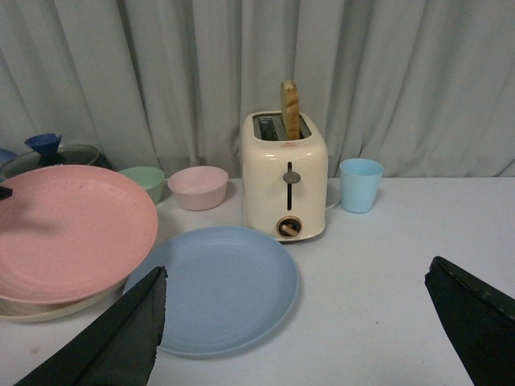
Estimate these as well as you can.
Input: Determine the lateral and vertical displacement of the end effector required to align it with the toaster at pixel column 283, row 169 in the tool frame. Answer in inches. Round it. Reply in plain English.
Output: To center the toaster at pixel column 283, row 169 on the tool axis, the gripper moves 1 inch right and 5 inches down.
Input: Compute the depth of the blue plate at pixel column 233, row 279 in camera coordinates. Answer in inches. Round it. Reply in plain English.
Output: The camera is separated from the blue plate at pixel column 233, row 279 by 18 inches.
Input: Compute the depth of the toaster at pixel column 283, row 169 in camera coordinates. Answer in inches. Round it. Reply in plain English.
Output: The camera is separated from the toaster at pixel column 283, row 169 by 18 inches.
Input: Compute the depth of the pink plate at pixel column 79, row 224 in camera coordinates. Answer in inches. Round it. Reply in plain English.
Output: The camera is separated from the pink plate at pixel column 79, row 224 by 18 inches.
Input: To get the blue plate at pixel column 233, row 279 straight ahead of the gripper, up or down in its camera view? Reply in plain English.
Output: In the camera picture, the jaws need to travel toward the blue plate at pixel column 233, row 279 by going down.
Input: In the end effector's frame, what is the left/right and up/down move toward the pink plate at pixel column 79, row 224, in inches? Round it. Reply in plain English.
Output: In the gripper's own frame, pointing the fingers straight at the pink plate at pixel column 79, row 224 calls for a shift of 10 inches left and 8 inches down.
